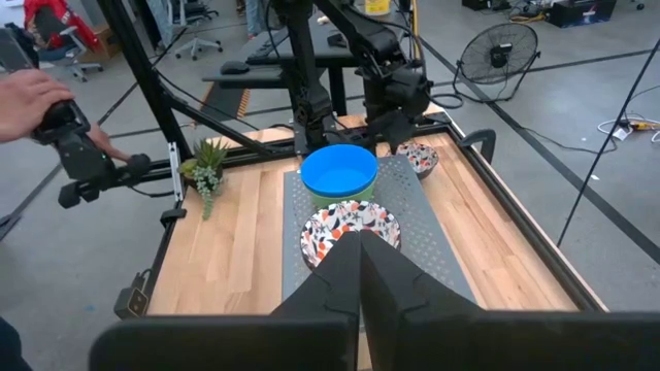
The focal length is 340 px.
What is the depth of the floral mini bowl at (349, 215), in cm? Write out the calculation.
Physical size ≈ 12.0 cm
Edges: (300, 242), (395, 219)
Size in pixels = √((395 - 300)² + (242 - 219)²) = 98 px
Depth = focal length × physical size / size in pixels = 340 × 12.0 / 98 = 41.6 cm
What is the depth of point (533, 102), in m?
2.638
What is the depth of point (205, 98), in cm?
345.9
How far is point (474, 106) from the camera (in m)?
2.701
